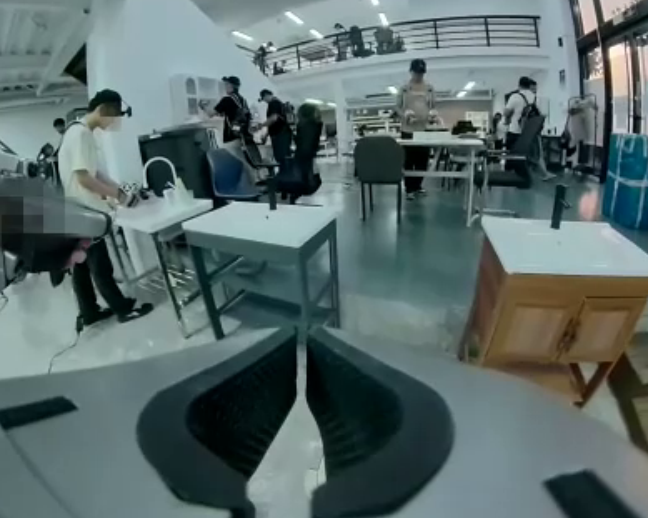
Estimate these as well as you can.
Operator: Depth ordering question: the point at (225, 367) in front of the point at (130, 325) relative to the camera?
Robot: Yes
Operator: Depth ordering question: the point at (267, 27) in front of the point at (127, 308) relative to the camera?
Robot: No
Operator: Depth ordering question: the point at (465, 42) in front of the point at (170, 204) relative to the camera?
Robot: No
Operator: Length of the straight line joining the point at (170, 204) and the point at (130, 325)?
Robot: 0.94 m
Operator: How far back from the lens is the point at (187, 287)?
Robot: 1.71 m
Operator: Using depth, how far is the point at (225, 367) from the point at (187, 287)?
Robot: 1.90 m
